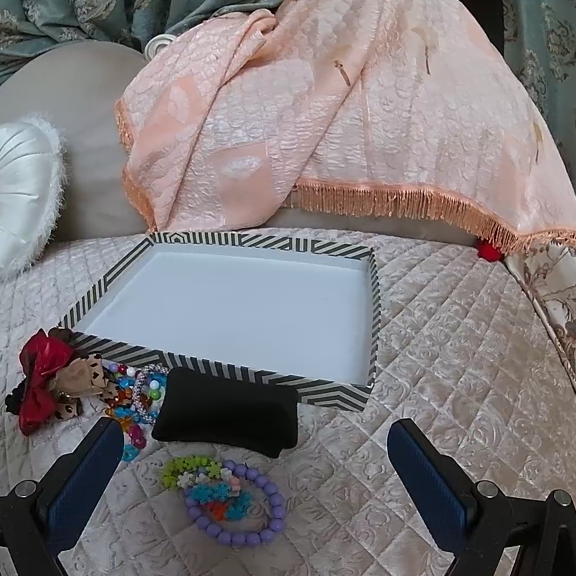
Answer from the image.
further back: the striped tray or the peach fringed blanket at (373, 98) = peach fringed blanket
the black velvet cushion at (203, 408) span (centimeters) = 10.0
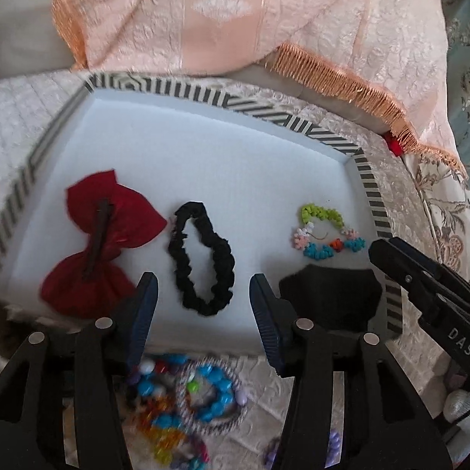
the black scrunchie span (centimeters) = 8.1
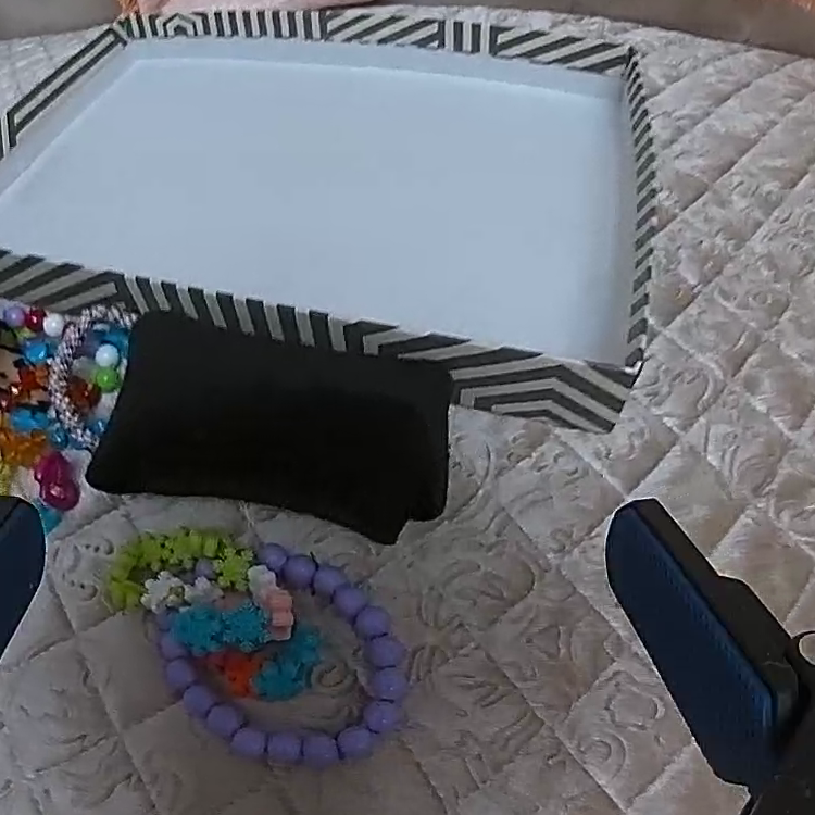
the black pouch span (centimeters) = 9.9
